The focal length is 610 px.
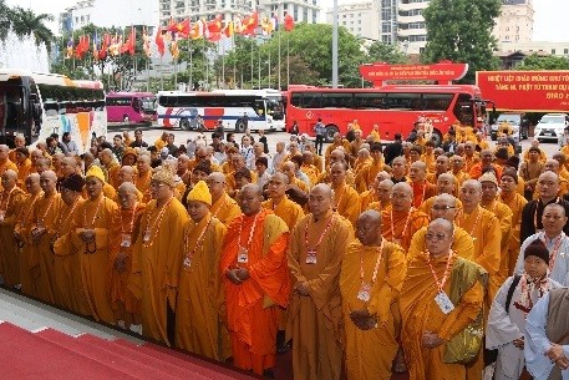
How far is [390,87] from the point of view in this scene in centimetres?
2721

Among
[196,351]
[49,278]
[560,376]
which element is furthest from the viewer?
[49,278]

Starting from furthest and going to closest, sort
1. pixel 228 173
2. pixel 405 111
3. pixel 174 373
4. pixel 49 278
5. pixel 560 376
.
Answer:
pixel 405 111 > pixel 228 173 > pixel 49 278 > pixel 174 373 > pixel 560 376

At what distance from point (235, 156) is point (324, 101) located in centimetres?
2050

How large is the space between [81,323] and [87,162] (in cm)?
488

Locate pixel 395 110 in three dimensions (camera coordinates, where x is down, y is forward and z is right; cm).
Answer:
(-349, 2678, 485)

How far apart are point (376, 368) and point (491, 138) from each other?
2750 cm

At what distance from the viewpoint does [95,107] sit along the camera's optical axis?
23822 millimetres

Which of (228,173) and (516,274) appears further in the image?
(228,173)

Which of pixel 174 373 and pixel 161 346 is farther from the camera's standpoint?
pixel 161 346

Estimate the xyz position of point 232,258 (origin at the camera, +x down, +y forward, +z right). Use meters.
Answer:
(0.55, 4.92, -0.42)

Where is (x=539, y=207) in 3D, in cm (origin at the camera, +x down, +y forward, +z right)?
(16, 562, 235)

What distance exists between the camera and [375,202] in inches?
259

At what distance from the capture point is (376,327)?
14.0 feet

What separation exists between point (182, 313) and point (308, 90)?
24.9m

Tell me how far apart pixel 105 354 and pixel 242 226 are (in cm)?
153

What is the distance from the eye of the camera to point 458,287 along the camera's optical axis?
3.89 metres

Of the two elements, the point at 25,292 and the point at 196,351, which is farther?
the point at 25,292

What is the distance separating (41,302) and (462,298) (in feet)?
13.8

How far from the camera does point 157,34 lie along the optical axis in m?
44.4

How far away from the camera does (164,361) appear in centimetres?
452

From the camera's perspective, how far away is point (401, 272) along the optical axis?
4240 millimetres

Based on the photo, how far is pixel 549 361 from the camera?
11.1 feet
